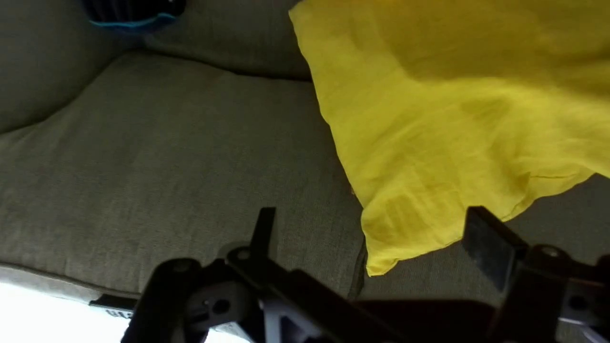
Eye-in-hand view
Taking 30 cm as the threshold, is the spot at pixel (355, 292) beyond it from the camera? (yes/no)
Yes.
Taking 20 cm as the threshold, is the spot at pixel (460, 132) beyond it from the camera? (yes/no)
Yes.
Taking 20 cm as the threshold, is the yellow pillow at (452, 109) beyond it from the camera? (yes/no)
Yes.
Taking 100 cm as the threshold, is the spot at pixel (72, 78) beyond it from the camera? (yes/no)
No.
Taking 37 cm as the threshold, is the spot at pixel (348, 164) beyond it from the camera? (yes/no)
Yes.
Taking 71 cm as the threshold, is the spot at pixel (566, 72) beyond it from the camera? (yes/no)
No.
